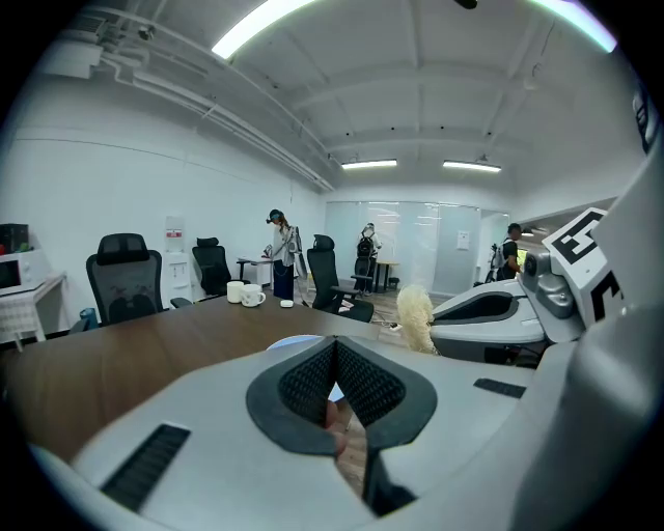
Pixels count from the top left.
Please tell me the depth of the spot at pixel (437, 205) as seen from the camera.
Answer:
Approximately 4.18 metres.
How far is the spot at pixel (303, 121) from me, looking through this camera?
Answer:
It's about 3.19 metres away.
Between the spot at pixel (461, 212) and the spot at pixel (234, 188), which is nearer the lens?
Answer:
The spot at pixel (234, 188) is nearer.
